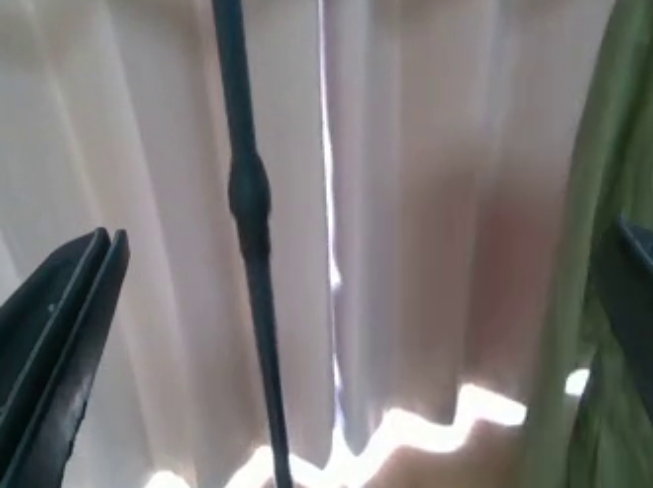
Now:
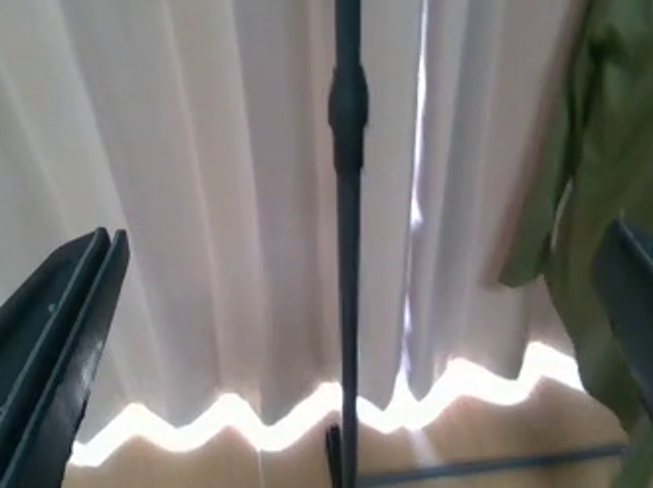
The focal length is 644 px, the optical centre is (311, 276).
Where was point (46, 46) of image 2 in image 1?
out of view
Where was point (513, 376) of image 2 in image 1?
[448, 421]
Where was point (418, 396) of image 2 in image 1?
[356, 451]
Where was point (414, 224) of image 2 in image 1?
[334, 285]
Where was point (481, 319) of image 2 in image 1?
[412, 367]
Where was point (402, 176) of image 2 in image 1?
[316, 242]
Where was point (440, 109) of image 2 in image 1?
[348, 175]
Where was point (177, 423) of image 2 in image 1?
out of view
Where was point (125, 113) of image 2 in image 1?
[23, 199]
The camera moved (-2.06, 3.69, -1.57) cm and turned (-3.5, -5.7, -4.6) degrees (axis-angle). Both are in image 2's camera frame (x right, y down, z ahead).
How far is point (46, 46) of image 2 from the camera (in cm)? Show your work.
In image 1: out of view, so can't triangulate
Depth ≈ 65.0 cm
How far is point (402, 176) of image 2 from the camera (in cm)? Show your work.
In image 1: (316, 242)
Lens distortion: small
Without the rotation = (316, 242) rotated by (3.5, 5.7, 4.6) degrees = (385, 205)
Parallax in y = 205 - 176 = 29 px
Pixels from centre = 205 - 276 = -71 px
Depth = (focal length · move down - pixels from centre · move ahead) / parallax = (644 · 3.69 - (-71) · (-1.57)) / 29 = (2376.36 - 111.47) / 29 = 2264.89 / 29 = 78.1 cm
